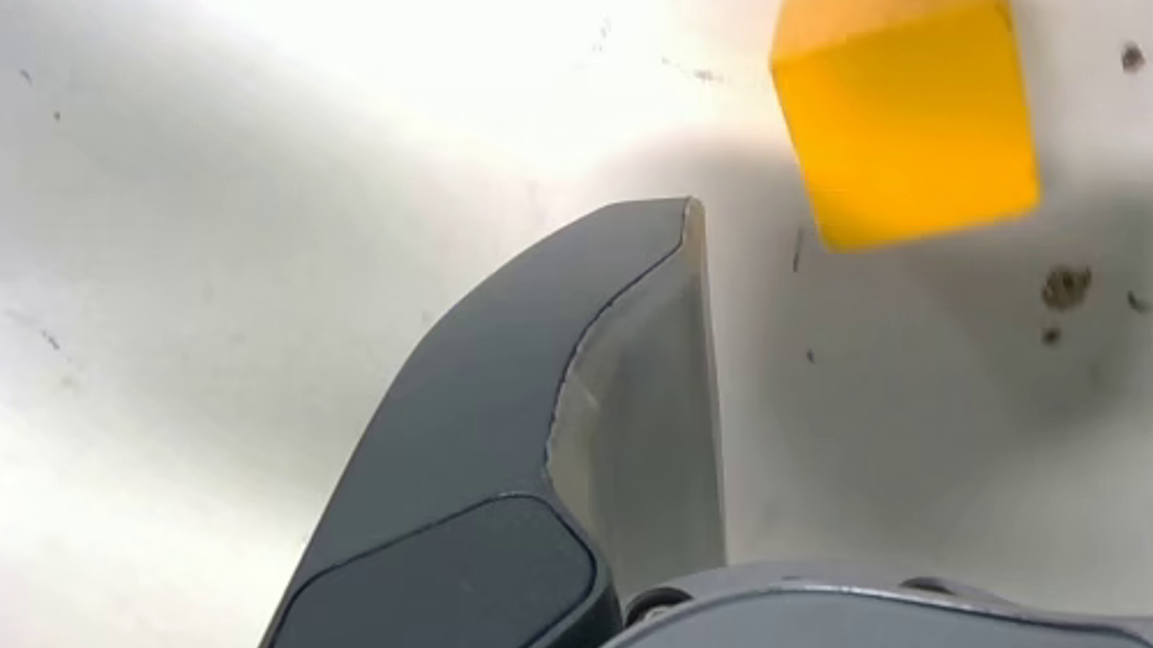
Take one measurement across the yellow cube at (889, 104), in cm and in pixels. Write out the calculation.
True span ≈ 3.8 cm
Opposite edges: (789, 130), (1017, 73)
Span in pixels = √((1017 - 789)² + (130 - 73)²) = 235 px
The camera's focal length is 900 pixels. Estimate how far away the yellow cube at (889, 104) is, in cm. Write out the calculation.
Depth = focal length · true span / span in pixels = 900 · 3.8 / 235 = 14.6 cm
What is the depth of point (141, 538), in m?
0.323
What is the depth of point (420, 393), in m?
0.088
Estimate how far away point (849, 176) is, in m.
0.161
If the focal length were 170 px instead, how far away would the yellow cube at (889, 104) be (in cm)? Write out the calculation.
Depth = focal length · true span / span in pixels = 170 · 3.8 / 235 = 2.7 cm
